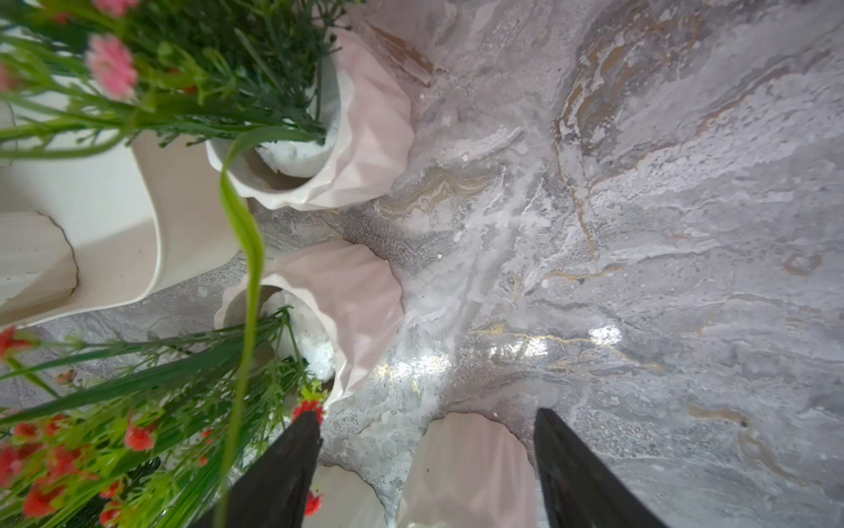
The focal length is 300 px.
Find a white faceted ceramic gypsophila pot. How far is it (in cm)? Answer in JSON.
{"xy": [353, 171], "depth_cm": 14.1}
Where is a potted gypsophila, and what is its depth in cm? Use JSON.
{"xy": [112, 455], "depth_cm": 10.4}
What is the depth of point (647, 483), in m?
0.202
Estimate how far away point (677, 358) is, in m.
0.180
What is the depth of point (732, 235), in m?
0.159
